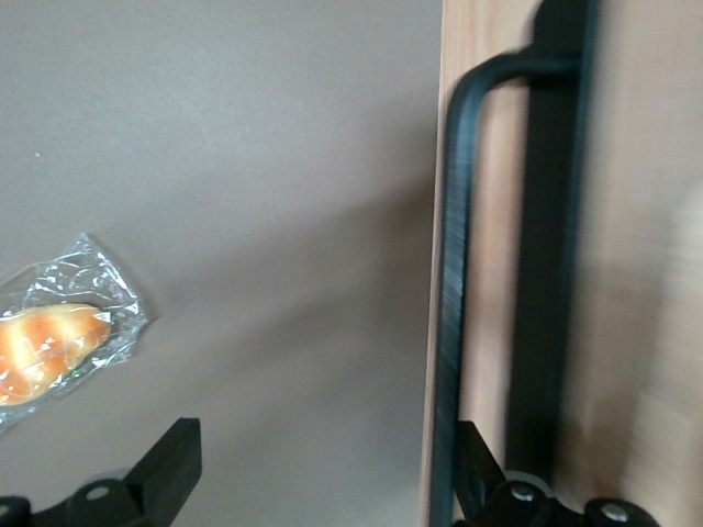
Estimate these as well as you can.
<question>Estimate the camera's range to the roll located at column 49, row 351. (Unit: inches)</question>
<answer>The distance from the camera to the roll located at column 49, row 351 is 11.5 inches.</answer>
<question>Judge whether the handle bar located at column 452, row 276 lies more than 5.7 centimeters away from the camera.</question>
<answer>yep</answer>
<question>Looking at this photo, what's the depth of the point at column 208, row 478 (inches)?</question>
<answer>The distance between the lens and the point at column 208, row 478 is 14.2 inches.</answer>
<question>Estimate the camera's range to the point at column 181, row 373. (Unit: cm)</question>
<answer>From the viewpoint of this photo, the point at column 181, row 373 is 33.9 centimeters away.</answer>
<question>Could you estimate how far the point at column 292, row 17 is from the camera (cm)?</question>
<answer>The point at column 292, row 17 lies at roughly 31.0 centimeters from the camera.</answer>
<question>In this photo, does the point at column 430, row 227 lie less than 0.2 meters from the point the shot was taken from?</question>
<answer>nope</answer>
